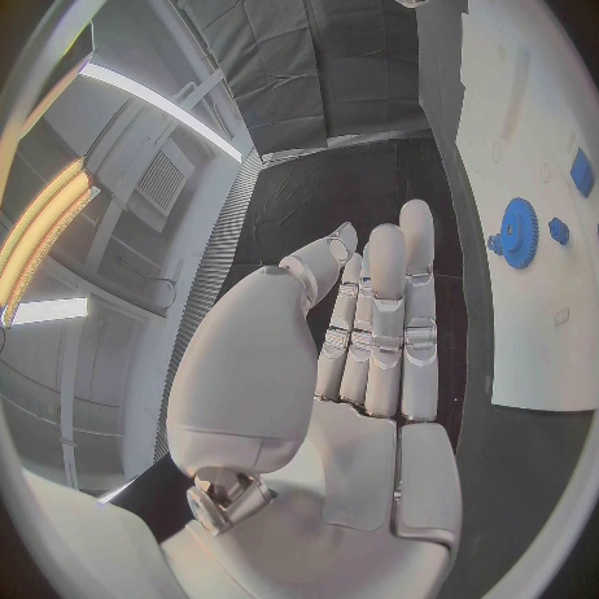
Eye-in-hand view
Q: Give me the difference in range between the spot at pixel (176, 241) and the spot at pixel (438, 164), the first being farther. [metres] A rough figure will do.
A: 0.9m
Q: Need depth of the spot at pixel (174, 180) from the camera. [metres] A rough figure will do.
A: 1.5m
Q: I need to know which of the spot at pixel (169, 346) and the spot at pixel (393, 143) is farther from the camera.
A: The spot at pixel (169, 346)
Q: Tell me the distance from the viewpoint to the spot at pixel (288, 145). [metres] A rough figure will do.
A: 1.1m
